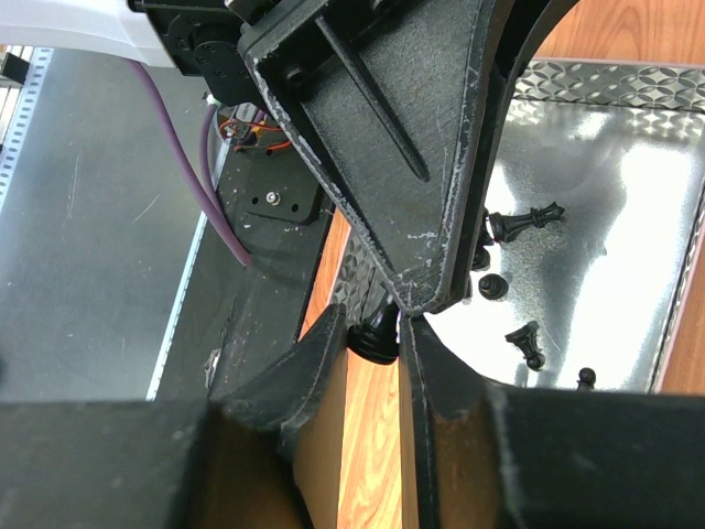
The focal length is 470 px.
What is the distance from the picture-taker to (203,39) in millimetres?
249

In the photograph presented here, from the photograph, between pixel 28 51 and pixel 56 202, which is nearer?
pixel 56 202

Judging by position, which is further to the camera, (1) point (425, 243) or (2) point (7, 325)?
(2) point (7, 325)

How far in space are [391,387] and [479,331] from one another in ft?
0.224

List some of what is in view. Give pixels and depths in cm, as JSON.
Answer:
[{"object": "silver tray", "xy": [614, 143], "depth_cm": 25.9}]

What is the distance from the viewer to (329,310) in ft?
0.456

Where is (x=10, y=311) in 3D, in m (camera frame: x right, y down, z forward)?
(-0.374, 0.051, 0.527)

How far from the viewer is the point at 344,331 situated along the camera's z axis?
130 mm

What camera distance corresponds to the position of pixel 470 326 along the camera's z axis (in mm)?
282

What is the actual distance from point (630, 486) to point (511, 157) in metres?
0.282

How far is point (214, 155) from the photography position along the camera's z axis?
416 millimetres

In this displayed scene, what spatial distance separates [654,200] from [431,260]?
0.627ft

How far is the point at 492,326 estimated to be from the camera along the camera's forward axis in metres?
0.275

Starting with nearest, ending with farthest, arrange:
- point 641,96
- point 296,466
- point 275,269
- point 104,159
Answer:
point 296,466 → point 641,96 → point 275,269 → point 104,159

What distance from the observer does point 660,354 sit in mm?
231

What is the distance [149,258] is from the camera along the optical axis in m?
0.432

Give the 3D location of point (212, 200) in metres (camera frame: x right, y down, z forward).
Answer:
(-0.116, -0.053, 0.396)

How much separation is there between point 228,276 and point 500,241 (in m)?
0.215
